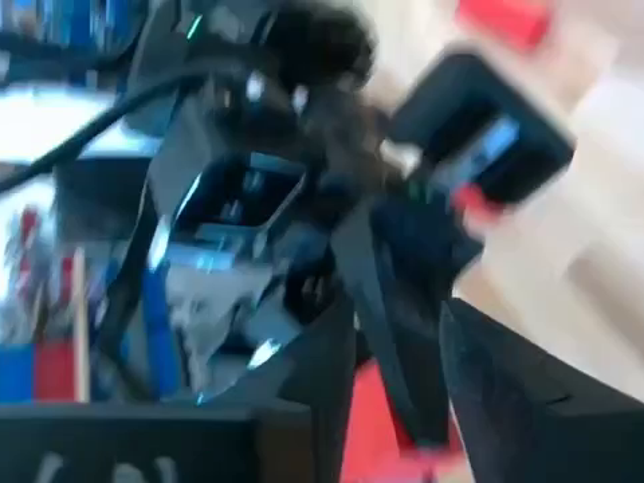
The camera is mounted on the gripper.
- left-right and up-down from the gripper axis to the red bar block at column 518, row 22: 0.11m to the right, then 0.10m up
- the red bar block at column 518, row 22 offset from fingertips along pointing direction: 0.28m
